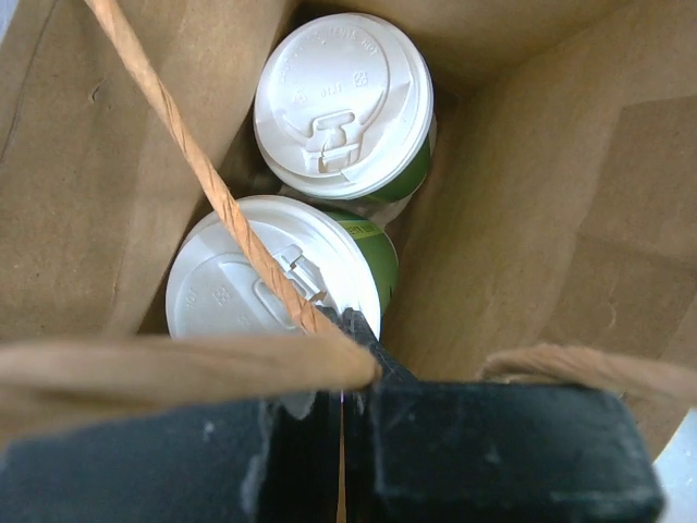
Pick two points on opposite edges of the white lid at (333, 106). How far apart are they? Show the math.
Real size ≈ 8.3 cm
Opposite edges: (255, 106), (432, 106)
Size in pixels = 432 - 255 = 177 px
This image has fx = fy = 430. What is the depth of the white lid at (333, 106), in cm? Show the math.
Distance from the camera = focal length × real size / size in pixels = 430 × 8.3 / 177 = 20.2 cm
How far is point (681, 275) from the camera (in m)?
0.103
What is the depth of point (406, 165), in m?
0.196
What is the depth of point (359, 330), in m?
0.119
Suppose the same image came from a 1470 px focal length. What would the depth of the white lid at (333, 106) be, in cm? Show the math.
Distance from the camera = focal length × real size / size in pixels = 1470 × 8.3 / 177 = 68.9 cm
